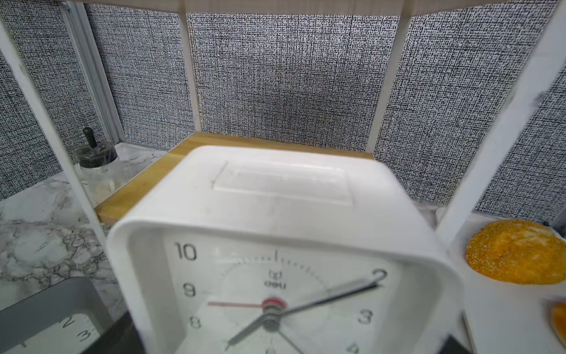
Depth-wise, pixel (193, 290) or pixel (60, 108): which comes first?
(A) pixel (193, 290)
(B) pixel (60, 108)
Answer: (A) pixel (193, 290)
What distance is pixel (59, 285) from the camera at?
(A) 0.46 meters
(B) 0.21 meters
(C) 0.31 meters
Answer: (B) 0.21 meters
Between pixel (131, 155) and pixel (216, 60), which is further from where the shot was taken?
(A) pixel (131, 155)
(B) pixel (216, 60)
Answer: (A) pixel (131, 155)
